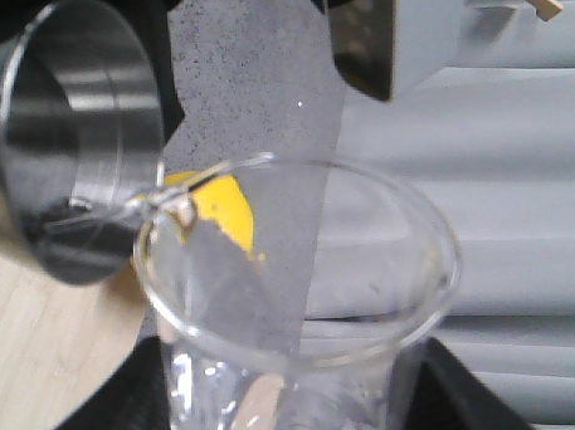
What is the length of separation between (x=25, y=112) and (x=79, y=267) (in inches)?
1.44

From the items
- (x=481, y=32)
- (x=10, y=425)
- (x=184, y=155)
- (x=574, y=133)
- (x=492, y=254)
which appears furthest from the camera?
(x=481, y=32)

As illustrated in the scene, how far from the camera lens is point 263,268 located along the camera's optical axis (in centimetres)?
11.8

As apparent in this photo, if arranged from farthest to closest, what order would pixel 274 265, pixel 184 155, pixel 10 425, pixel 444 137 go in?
pixel 444 137 > pixel 184 155 > pixel 10 425 > pixel 274 265

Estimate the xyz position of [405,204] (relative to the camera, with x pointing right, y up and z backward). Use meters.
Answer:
(0.021, 0.002, -0.109)

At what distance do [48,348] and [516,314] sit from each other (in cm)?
49.8

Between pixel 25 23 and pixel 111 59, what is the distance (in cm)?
2.9

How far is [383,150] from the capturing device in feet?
2.594

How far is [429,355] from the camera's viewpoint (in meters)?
0.105

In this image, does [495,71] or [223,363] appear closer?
[223,363]

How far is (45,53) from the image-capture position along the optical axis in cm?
13.5

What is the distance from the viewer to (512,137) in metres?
0.736

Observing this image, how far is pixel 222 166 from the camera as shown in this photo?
0.106 meters

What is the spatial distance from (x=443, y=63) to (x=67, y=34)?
3.26 inches

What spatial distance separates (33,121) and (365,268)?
0.267 feet

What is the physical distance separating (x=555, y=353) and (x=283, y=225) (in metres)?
0.547

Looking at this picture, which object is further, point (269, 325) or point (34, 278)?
point (34, 278)

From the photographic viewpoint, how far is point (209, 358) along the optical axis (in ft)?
0.287

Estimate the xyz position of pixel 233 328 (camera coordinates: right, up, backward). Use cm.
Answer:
(-1.1, -2.3, -12.3)

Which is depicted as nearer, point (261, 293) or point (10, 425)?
point (261, 293)

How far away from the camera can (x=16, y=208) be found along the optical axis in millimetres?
119

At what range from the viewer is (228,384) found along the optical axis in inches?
3.52

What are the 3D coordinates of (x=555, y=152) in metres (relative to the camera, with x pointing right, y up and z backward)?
(0.314, 0.073, -0.721)
